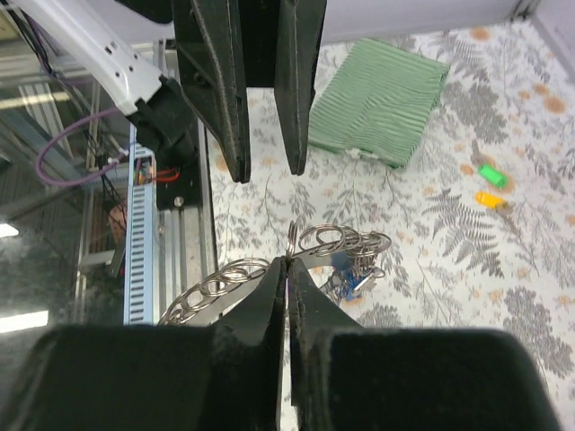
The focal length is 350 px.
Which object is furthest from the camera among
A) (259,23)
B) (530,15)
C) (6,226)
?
(530,15)

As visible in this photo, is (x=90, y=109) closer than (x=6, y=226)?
No

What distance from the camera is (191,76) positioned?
0.583 feet

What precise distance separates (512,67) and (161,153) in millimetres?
679

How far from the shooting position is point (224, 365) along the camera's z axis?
0.109ft

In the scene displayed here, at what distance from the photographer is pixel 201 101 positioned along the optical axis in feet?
0.577

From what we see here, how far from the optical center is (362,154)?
566 millimetres

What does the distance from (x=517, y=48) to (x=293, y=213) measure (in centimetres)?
59.0

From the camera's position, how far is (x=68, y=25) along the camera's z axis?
1.250 feet

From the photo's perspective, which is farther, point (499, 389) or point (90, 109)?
point (90, 109)

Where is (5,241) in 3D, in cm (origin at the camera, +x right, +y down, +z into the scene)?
(-43.3, 3.4, 52.8)

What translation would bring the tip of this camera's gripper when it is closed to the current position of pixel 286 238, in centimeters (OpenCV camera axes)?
(-0.6, 1.0, 37.9)

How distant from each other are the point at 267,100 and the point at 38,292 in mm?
477

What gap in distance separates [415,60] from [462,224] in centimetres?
33.6

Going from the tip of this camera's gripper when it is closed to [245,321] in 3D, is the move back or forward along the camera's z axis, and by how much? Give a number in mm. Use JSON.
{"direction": "back", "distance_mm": 68}

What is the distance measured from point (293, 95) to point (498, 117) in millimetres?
626

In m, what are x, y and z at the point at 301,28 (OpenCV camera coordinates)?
(0.004, -0.078, 0.142)

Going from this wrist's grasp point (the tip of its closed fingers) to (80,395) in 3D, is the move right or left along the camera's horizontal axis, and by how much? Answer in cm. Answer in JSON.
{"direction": "left", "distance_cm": 1.8}

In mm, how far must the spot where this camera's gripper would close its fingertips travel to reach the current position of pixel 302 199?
410

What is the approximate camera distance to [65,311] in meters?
0.482

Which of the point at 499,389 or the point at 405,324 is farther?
the point at 405,324

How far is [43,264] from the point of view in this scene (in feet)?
1.679

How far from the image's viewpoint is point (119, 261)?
0.514 m

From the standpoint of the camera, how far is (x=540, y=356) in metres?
0.455

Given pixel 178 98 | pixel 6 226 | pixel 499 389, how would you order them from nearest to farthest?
pixel 499 389 → pixel 178 98 → pixel 6 226

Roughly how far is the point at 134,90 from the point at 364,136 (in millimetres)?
353

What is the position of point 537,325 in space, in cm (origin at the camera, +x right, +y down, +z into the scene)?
(33.5, 14.4, 47.2)
